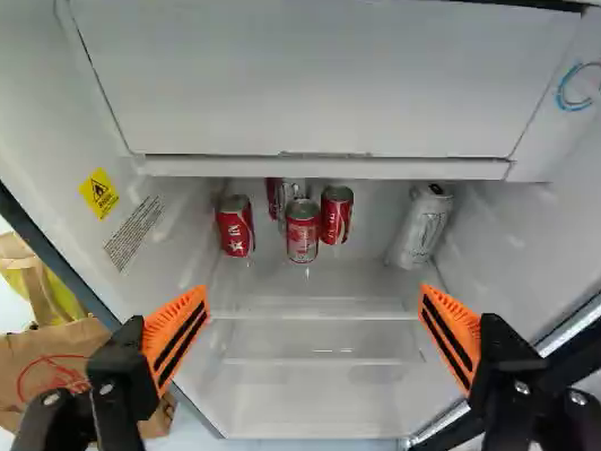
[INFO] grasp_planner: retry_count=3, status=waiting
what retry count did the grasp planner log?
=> 3 retries
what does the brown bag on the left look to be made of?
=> Brown paper
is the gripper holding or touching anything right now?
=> No, the gripper is open and not holding anything.
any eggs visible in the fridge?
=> No, there are no eggs in view.
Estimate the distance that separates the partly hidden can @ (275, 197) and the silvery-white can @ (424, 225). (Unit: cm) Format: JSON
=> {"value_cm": 25.4}
